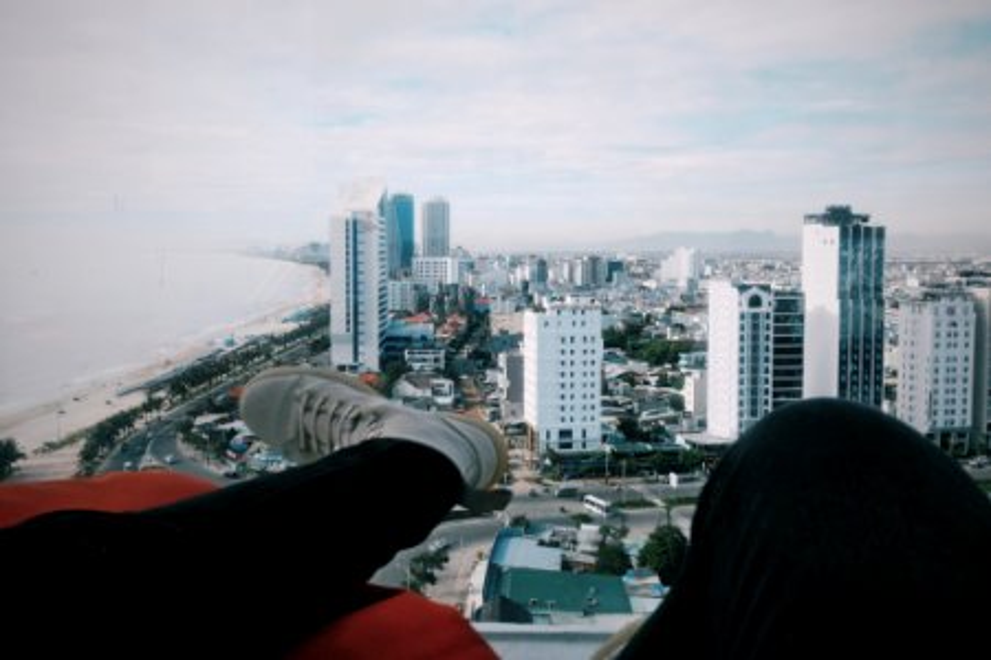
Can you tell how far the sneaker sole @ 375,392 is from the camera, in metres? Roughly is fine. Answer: Depth: 1.37 m.
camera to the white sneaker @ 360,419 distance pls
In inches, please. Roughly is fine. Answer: I'd estimate 50 in.
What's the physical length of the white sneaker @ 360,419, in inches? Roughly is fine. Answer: Best guess, 11 in.
